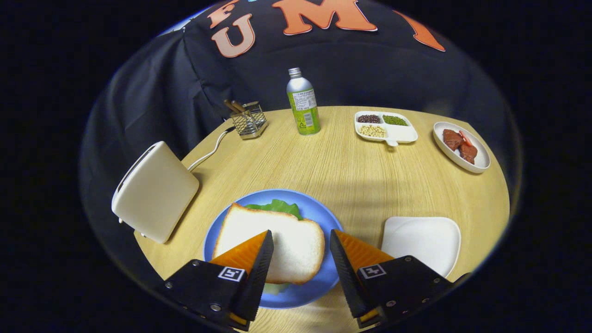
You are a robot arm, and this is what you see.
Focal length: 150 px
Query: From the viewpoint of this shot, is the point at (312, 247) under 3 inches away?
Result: No.
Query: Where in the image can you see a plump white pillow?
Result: Plump white pillow not found.
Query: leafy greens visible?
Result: Yes.
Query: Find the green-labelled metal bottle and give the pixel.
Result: (303, 104)
